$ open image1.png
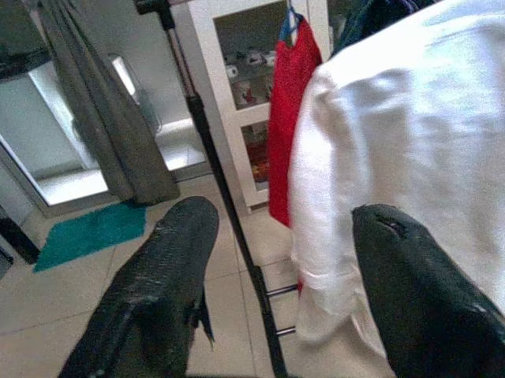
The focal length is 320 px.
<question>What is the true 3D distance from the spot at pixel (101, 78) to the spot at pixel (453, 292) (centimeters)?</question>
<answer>134.8 centimetres</answer>
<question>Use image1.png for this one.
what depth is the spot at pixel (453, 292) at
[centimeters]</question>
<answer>6.1 centimetres</answer>
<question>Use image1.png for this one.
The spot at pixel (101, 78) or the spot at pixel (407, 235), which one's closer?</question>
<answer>The spot at pixel (407, 235)</answer>
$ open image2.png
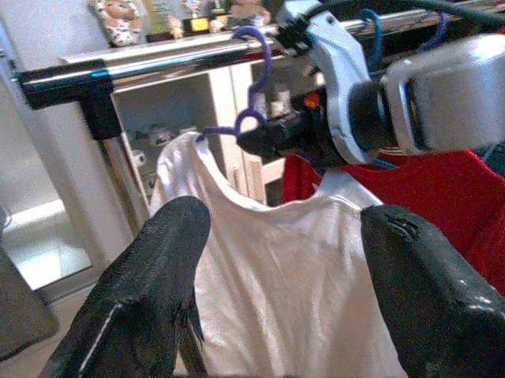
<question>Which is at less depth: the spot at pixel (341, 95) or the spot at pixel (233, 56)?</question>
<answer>The spot at pixel (341, 95)</answer>
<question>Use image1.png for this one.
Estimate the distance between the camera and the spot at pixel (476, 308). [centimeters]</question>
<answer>5.8 centimetres</answer>
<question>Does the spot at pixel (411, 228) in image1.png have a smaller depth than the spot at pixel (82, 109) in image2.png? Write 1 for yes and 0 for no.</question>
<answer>1</answer>
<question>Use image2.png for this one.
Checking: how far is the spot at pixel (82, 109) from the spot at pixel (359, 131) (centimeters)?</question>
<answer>20.0 centimetres</answer>
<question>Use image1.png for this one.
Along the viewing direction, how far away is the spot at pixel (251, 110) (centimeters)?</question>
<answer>111.6 centimetres</answer>
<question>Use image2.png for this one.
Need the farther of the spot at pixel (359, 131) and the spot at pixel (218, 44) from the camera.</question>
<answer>The spot at pixel (218, 44)</answer>
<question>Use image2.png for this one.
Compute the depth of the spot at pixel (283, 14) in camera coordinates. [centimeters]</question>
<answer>22.0 centimetres</answer>
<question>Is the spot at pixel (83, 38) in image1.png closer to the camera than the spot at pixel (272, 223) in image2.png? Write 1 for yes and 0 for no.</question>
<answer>0</answer>
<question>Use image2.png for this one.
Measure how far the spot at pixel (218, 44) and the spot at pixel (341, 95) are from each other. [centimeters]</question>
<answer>11.9 centimetres</answer>
